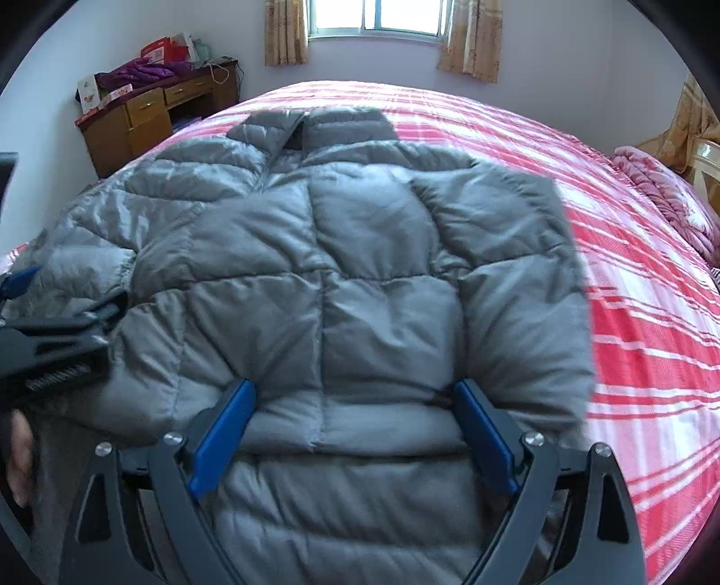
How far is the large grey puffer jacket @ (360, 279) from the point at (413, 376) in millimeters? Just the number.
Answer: 48
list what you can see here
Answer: A grey puffer jacket, a bed with a red, pink and white striped cover, a wooden desk with stuff piled on it, a window with patterned curtains, and black gripper parts with blue pads.
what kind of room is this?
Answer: A bedroom
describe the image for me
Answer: A black gripper with blue-padded fingers is at a grey quilted puffer jacket spread out on a striped bed, with a cluttered wooden desk and a curtained window behind.
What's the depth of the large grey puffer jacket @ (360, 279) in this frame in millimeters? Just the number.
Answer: 122
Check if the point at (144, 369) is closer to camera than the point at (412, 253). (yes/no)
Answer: Yes.
